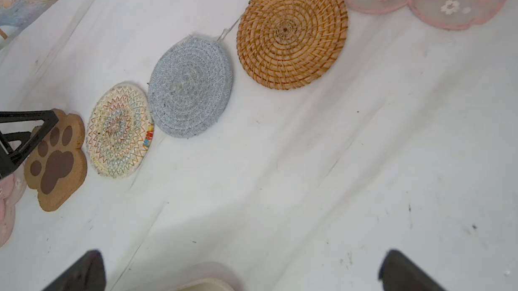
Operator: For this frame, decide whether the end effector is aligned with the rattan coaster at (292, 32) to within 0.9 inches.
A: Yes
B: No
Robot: B
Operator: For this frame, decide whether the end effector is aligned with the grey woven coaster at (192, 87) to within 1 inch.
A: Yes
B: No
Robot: B
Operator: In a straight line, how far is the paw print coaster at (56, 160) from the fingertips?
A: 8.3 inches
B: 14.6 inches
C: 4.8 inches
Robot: B
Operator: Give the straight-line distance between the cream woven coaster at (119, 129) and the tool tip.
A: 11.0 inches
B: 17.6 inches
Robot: A
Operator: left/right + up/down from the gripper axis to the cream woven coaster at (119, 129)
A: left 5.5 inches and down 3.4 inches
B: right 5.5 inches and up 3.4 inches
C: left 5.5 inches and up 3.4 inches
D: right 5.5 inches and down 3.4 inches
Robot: A
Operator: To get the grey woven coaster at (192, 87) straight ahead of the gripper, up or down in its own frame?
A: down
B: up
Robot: A
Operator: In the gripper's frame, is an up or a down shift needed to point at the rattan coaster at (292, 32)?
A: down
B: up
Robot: B
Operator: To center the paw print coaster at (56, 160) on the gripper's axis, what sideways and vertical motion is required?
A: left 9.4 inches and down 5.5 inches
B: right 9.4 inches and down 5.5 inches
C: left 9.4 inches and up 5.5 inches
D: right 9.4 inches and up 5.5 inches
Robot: A
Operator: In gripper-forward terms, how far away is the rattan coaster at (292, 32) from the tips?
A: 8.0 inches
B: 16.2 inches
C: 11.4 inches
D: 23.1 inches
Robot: A
